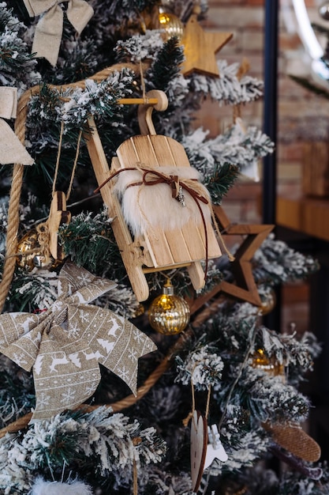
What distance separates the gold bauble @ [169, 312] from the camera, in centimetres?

91.9 centimetres or so.

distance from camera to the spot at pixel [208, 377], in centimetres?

The camera is 89.6 centimetres from the spot at pixel [208, 377].

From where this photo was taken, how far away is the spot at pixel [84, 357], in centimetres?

I'd estimate 85.3 centimetres.

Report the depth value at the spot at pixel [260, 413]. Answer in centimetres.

It's about 94.1 centimetres away.

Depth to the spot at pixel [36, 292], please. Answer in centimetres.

It's 87.4 centimetres away.

